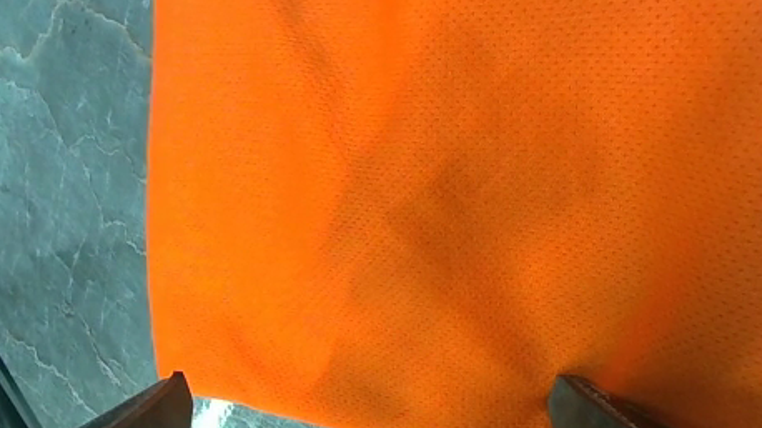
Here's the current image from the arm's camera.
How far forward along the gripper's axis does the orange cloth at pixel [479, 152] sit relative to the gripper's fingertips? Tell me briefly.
Still 3.0 centimetres.
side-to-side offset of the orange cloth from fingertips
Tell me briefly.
2.3 centimetres right to line up with the orange cloth.
